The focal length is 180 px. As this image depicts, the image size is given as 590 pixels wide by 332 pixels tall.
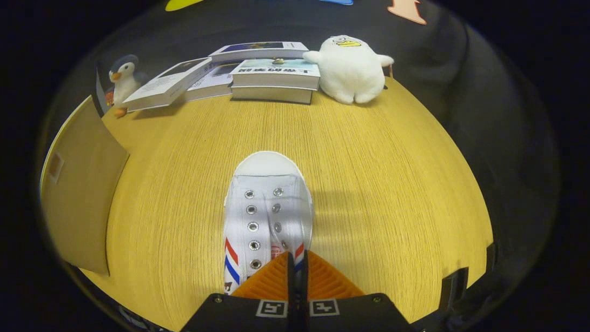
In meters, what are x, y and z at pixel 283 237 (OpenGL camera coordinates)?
(-0.010, -0.068, -0.136)

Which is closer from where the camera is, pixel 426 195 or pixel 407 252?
pixel 407 252

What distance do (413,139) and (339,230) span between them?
0.858 feet

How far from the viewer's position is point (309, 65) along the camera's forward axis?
32.0 centimetres

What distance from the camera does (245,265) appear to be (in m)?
0.12

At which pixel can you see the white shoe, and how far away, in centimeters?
(266, 210), 15.0 centimeters

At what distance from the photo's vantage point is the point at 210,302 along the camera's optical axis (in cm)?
5.3

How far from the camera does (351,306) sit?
5.3 centimetres

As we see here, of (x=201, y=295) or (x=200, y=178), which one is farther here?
(x=200, y=178)

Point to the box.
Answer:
(81,199)

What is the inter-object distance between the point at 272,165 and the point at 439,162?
1.051 ft

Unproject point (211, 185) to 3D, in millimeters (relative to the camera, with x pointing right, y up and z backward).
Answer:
(-111, -28, -216)

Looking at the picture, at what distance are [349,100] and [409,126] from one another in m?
0.15

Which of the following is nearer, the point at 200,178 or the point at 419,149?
the point at 200,178

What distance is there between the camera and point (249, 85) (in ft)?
0.99

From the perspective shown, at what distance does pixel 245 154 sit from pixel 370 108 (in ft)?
0.93

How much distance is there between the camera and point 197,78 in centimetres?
35.0

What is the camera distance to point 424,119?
0.36 meters

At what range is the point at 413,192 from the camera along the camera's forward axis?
8.72 inches
